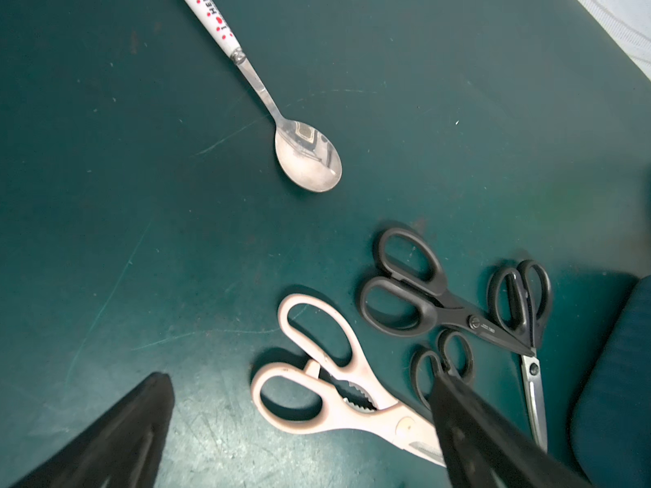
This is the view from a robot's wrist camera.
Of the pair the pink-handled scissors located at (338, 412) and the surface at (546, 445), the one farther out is the surface at (546, 445).
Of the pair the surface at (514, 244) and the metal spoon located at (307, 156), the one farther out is the surface at (514, 244).
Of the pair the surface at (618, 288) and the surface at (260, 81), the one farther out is the surface at (618, 288).
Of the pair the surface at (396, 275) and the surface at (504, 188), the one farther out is the surface at (504, 188).
